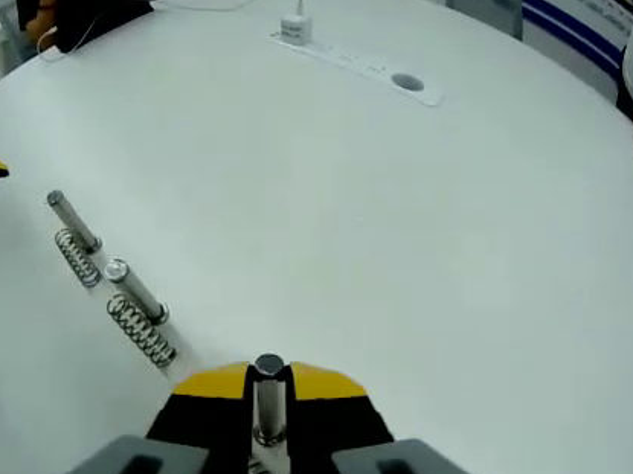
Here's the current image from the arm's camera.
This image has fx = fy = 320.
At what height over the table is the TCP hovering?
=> 4 cm
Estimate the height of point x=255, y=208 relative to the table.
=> 0 cm
